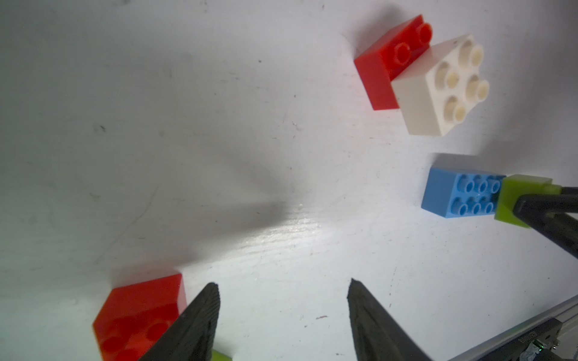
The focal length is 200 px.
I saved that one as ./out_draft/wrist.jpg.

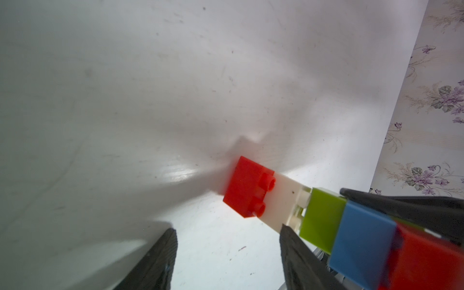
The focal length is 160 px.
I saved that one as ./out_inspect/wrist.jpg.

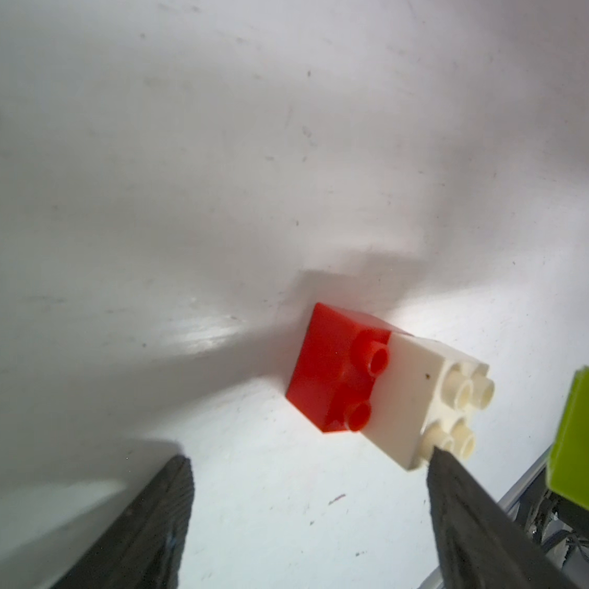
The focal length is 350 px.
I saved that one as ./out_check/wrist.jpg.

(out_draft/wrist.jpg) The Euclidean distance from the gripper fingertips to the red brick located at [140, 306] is 65 millimeters.
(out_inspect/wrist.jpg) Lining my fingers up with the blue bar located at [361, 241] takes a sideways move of 65 millimeters right.
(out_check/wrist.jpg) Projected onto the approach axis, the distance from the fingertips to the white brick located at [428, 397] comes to 8 millimeters.
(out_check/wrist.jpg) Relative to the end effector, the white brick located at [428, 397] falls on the right.
